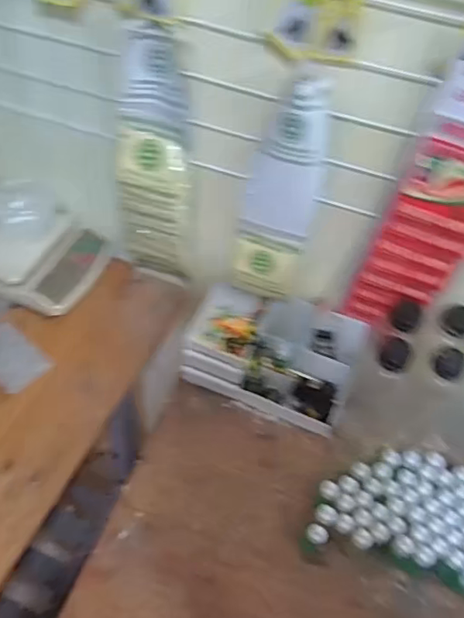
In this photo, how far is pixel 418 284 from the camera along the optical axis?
70.9 cm

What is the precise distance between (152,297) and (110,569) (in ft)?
1.224

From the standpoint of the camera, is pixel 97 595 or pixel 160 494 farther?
pixel 160 494

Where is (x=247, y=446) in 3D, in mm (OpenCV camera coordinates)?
(21, 193, 795)

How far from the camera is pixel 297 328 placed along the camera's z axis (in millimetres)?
836

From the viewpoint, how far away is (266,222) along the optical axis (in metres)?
0.717

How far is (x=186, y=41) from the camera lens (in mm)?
585

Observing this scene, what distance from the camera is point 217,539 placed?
717 mm

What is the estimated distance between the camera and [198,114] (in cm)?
63.6

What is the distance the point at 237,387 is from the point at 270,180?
305 mm

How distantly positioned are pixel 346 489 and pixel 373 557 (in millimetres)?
83

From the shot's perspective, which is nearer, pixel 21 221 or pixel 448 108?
pixel 448 108

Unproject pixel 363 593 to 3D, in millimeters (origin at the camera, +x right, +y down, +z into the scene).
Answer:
(155, 337, 679)

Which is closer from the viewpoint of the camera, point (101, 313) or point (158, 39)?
point (158, 39)

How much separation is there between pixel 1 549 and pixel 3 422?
15.0 cm

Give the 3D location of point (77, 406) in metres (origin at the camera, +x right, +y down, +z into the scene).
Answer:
(-0.195, 0.123, 0.704)

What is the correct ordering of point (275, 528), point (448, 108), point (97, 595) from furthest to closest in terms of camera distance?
point (275, 528), point (97, 595), point (448, 108)

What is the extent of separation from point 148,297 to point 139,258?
6.9 cm

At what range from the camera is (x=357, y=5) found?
508 mm

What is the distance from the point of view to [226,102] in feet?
2.028

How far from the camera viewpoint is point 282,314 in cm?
84.2

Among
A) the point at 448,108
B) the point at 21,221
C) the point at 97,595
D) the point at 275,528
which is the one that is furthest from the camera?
the point at 21,221

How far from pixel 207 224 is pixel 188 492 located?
36.7 centimetres
